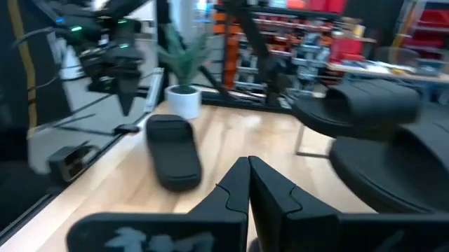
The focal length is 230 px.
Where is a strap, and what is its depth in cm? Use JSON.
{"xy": [382, 102], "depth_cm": 24.9}
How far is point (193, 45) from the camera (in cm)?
54.9
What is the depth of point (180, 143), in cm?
46.4
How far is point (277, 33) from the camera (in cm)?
203.5
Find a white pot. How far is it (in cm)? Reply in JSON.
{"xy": [184, 103], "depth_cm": 61.0}
